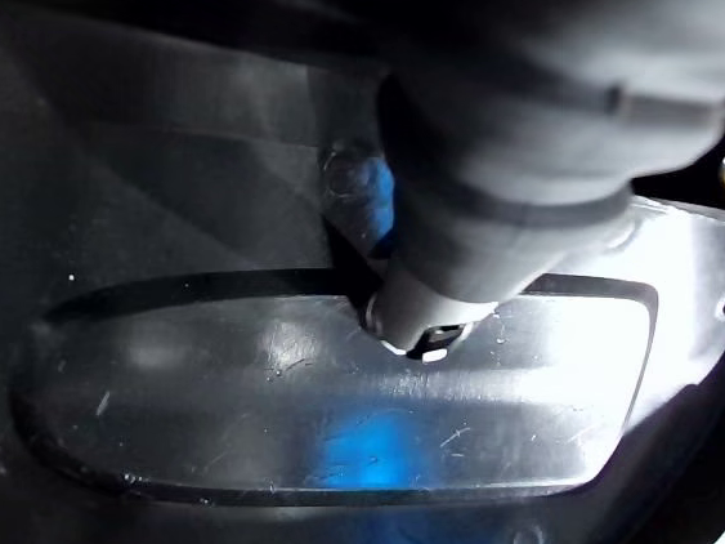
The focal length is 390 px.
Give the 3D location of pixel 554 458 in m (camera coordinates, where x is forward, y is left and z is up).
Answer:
(0.139, -0.069, -0.067)

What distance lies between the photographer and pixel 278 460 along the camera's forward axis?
122 mm

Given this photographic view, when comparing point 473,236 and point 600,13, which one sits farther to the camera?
point 473,236

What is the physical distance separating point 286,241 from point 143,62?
103 mm

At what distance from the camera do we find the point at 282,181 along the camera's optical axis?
0.346 feet

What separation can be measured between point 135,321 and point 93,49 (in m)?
0.11

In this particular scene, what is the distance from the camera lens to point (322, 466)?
123 mm

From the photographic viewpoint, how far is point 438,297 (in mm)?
81

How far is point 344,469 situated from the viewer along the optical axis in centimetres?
12.7

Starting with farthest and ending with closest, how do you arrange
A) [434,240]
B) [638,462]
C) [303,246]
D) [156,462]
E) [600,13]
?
[638,462]
[156,462]
[303,246]
[434,240]
[600,13]

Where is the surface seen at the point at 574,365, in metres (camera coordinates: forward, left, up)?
(0.125, -0.069, -0.030)

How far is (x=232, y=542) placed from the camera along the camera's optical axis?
5.88 inches

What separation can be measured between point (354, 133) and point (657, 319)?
128mm

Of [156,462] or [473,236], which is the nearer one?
[473,236]

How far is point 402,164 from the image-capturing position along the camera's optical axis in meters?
0.09

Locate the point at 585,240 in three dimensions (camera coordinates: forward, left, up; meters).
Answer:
(0.080, -0.046, 0.007)

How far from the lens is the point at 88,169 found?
0.444 ft

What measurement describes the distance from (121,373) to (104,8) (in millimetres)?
117

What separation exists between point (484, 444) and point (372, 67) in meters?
0.13

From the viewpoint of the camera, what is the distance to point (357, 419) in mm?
118

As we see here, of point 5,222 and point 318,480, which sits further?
point 318,480

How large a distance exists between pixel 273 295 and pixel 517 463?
0.10m

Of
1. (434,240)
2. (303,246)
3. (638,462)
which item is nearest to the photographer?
(434,240)
